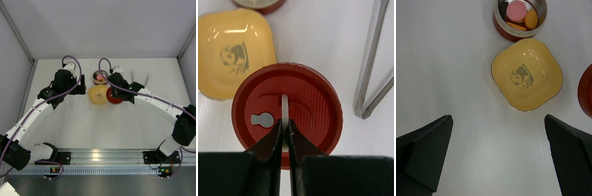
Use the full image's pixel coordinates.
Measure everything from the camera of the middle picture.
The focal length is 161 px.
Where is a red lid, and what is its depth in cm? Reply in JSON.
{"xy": [321, 102], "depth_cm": 15.3}
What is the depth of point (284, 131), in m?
0.110
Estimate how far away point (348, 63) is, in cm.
30.7
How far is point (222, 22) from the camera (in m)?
0.269
